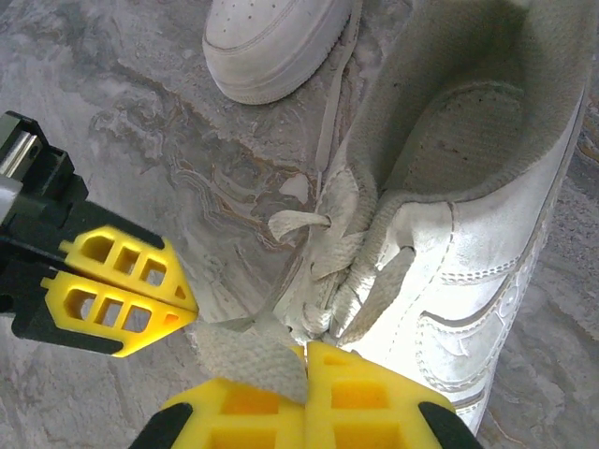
### Camera distance of the surface at <485, 272>?
(a) 11 centimetres (b) 17 centimetres (c) 7 centimetres
a

### Please report the distance between the lens and the surface at <162, 67>.
(a) 16 centimetres (b) 65 centimetres (c) 32 centimetres
c

### Tell me which of the surface at <552, 128> and the surface at <491, 76> is more distant from the lens.
(a) the surface at <491, 76> (b) the surface at <552, 128>
a

### What distance separates the surface at <232, 249> from the camera?
(a) 41 centimetres (b) 122 centimetres (c) 23 centimetres (d) 70 centimetres
c

### Find the distance between the surface at <539, 96> and the camera.
(a) 7 centimetres (b) 29 centimetres (c) 12 centimetres (d) 18 centimetres
c

### Depth estimate for the surface at <561, 21>, please.
(a) 11 centimetres (b) 3 centimetres (c) 6 centimetres (d) 20 centimetres
a

